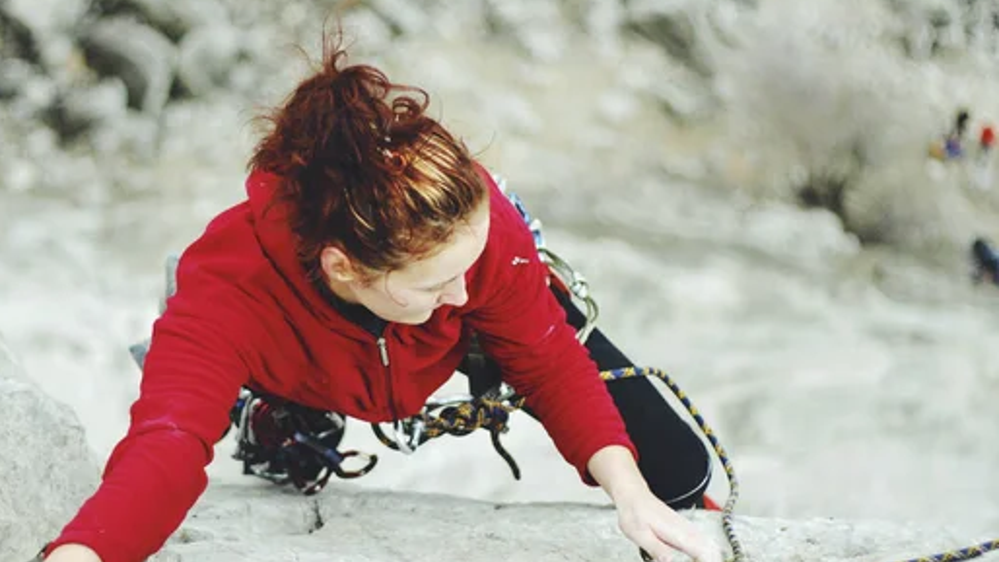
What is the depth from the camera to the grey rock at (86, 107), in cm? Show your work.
Edges: (48, 125), (126, 89)
Actual span across the view ≈ 41.5 cm
Span in pixels = √((126 - 48)² + (125 - 89)²) = 86 px
Focal length ≈ 1070 px
Depth = focal length × actual span / span in pixels = 1070 × 41.5 / 86 = 516.3 cm
